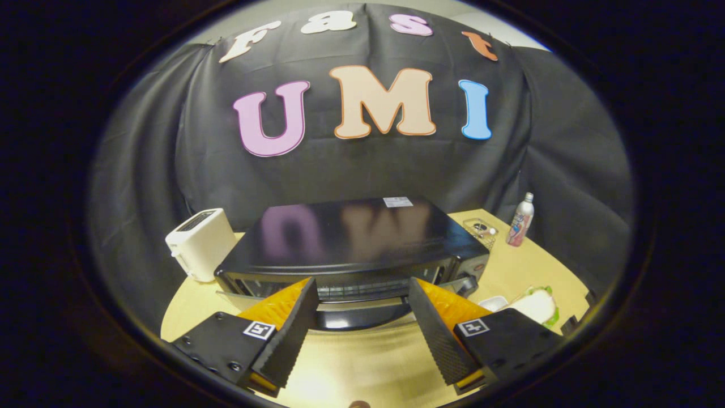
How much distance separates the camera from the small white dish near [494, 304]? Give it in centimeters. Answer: 25.0 cm
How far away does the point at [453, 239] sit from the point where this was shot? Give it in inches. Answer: 8.5 in
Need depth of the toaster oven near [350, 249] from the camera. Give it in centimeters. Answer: 20.9 cm
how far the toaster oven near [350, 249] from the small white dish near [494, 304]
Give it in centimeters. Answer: 30.8 cm
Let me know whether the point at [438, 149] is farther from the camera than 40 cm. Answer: Yep
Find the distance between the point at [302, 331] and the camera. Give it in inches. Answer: 3.4 in
